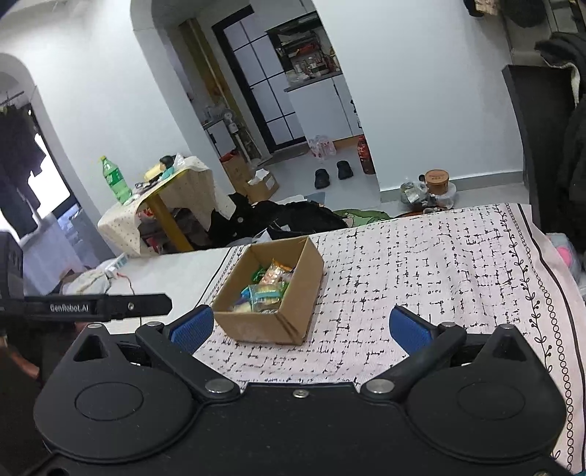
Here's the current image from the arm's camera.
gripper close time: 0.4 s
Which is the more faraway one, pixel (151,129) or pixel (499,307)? pixel (151,129)
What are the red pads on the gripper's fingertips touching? The pads are blue, and they're touching nothing.
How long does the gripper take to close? The gripper takes 0.4 s to close.
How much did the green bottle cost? The photo can't show what the bottle cost.
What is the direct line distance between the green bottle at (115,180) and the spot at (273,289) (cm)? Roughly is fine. 98
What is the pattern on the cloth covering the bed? Small dark marks on white
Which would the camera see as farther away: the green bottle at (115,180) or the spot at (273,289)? green bottle
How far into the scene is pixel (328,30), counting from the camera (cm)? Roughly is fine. 107
